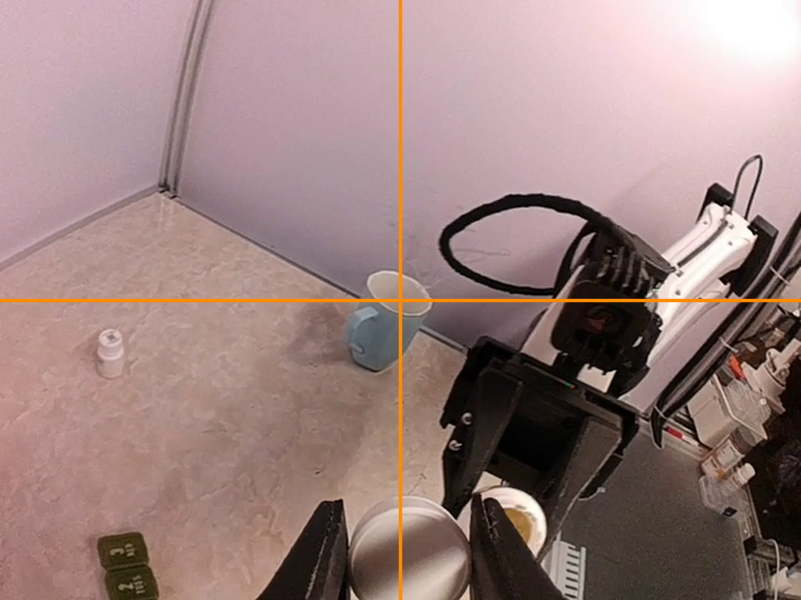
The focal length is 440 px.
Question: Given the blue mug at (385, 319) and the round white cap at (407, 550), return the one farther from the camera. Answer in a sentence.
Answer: That's the blue mug.

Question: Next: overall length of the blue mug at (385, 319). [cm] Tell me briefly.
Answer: About 13.0 cm.

